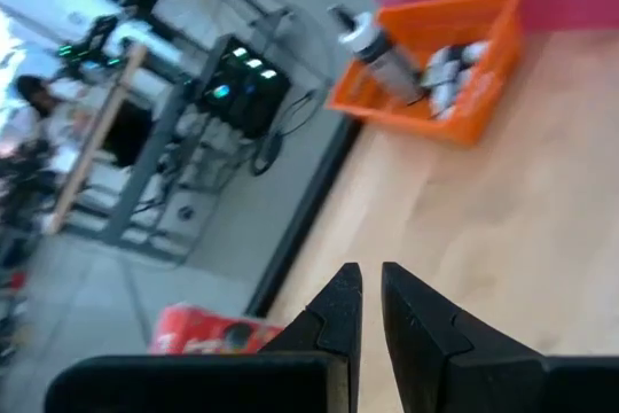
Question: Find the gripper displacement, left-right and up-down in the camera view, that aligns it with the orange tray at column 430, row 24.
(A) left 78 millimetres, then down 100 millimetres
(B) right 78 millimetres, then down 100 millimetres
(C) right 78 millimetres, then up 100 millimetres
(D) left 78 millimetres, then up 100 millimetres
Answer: (C) right 78 millimetres, then up 100 millimetres

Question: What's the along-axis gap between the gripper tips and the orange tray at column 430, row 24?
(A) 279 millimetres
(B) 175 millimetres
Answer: (A) 279 millimetres

